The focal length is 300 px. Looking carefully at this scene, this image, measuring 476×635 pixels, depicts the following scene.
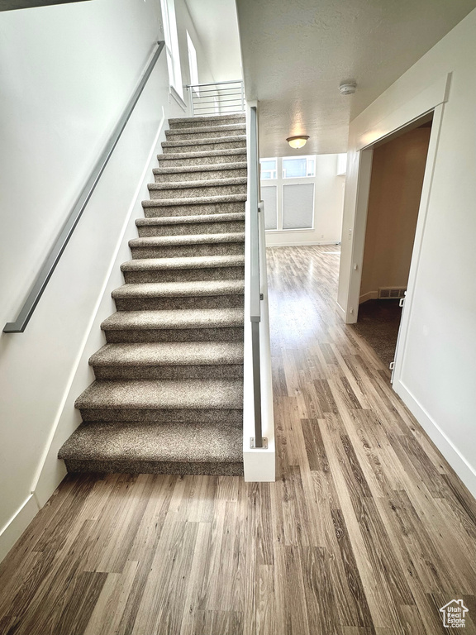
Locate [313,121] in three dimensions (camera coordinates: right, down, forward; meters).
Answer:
(0.83, -2.16, 3.27)

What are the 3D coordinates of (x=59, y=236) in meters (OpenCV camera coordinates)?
(-1.04, -0.47, 1.72)

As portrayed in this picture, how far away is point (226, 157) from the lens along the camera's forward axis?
3209mm

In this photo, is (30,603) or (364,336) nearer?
(30,603)

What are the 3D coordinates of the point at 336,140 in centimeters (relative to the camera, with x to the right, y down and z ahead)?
(146, -262, 439)

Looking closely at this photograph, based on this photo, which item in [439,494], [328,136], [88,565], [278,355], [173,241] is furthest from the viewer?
[328,136]

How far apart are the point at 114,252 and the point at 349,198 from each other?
2827 millimetres

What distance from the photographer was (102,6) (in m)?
2.37

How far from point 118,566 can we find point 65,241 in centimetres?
163

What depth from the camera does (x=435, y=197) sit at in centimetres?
185

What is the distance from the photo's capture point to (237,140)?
3379 millimetres

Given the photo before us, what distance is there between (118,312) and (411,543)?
2253 mm

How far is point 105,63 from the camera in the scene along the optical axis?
2393 mm

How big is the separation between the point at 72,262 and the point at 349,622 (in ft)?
7.24

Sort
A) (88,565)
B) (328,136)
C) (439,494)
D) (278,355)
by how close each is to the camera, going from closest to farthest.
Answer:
(88,565), (439,494), (278,355), (328,136)

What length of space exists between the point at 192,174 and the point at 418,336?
8.60 ft

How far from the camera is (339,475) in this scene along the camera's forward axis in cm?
167

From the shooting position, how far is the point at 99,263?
219 cm

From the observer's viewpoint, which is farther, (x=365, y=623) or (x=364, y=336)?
(x=364, y=336)

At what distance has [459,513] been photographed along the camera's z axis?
1.45m

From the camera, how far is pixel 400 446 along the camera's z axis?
73.1 inches

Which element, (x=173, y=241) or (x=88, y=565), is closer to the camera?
(x=88, y=565)

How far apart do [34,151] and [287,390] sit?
2.29m
